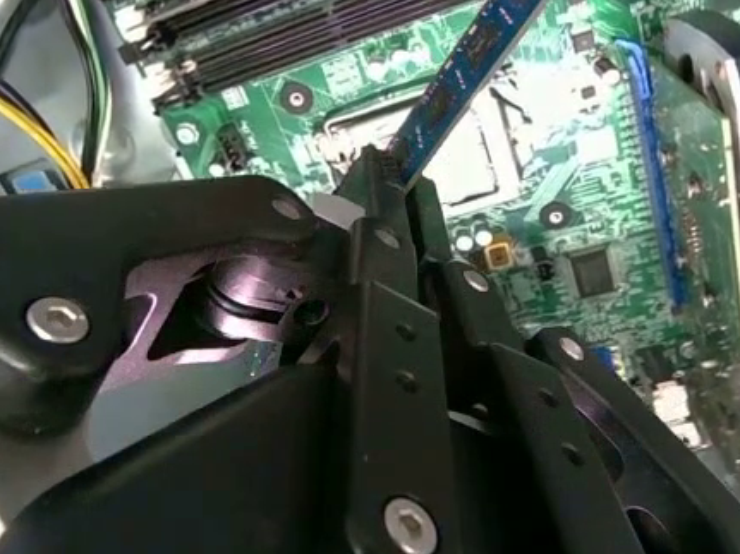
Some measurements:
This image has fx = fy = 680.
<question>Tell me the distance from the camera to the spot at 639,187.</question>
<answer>Roughly 252 millimeters.</answer>
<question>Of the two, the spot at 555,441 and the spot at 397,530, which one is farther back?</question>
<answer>The spot at 555,441.</answer>
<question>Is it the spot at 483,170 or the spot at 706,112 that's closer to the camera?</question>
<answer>The spot at 706,112.</answer>
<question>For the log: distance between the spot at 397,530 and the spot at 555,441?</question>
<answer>Roughly 32 millimeters.</answer>
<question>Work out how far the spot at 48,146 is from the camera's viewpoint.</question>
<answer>Roughly 219 millimeters.</answer>
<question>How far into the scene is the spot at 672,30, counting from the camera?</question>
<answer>Roughly 192 millimeters.</answer>
